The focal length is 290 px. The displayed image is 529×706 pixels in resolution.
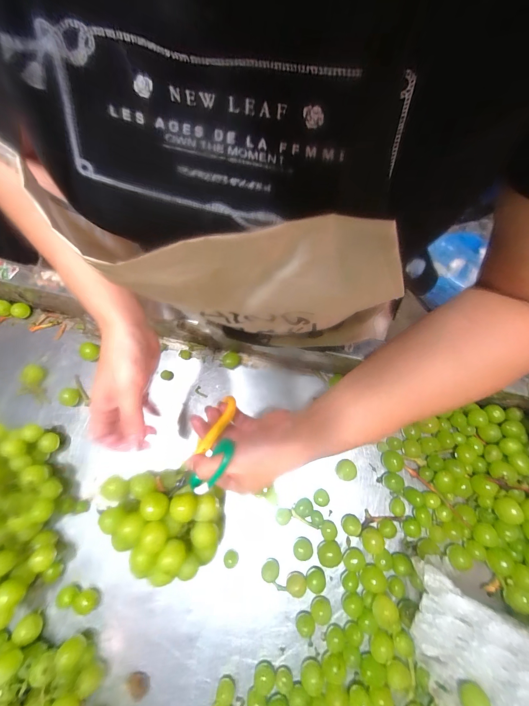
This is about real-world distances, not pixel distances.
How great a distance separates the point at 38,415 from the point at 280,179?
1.581 feet

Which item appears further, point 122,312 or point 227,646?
point 227,646

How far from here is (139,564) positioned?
28.4 centimetres

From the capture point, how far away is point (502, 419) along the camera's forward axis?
0.378m

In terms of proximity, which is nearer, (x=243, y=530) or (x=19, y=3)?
(x=19, y=3)

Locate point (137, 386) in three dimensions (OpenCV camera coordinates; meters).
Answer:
(-0.114, 0.030, 0.263)

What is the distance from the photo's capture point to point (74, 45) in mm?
127

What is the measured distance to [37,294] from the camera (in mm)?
412

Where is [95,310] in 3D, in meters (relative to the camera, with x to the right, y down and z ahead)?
(-0.157, -0.040, 0.272)

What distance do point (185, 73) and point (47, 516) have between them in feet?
1.510

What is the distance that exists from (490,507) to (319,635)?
9.94 inches

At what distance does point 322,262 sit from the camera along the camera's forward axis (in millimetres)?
143

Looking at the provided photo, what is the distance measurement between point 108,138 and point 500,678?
0.521 metres

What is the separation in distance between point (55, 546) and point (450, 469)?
1.696 ft

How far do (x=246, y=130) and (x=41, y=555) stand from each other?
49.2 cm

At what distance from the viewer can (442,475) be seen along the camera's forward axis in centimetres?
36.9

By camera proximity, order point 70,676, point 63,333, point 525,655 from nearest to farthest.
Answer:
1. point 525,655
2. point 70,676
3. point 63,333

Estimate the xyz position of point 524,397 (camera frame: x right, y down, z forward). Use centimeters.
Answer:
(30.8, 5.3, 34.7)

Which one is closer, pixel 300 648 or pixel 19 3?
pixel 19 3

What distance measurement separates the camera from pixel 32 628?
1.162ft

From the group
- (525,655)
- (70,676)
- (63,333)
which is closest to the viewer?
(525,655)

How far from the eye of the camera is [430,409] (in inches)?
8.55

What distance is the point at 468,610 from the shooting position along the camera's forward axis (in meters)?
0.273
